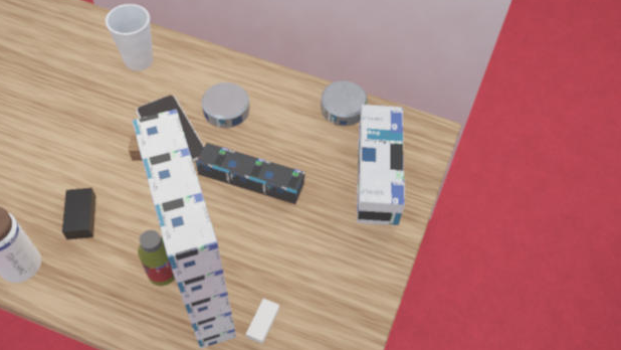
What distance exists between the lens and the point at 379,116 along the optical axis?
1.124 metres

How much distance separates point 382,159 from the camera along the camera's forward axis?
42.30 inches

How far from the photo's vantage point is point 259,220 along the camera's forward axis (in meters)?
1.083

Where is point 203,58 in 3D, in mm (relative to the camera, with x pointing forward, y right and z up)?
(1278, -207, 225)

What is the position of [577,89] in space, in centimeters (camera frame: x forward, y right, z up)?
(227.5, 93.4, 30.0)

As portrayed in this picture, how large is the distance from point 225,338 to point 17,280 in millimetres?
332

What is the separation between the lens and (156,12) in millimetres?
1693

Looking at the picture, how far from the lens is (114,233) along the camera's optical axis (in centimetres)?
106.3

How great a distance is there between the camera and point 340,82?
3.962ft

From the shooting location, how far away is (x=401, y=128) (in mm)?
1111

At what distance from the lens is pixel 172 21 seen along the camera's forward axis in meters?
1.697

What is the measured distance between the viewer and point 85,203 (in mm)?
1061

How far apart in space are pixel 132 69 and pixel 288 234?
0.464 metres

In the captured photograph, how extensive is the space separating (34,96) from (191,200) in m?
0.621

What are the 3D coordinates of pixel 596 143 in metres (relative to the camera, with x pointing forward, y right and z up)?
(2.146, 0.946, 0.105)
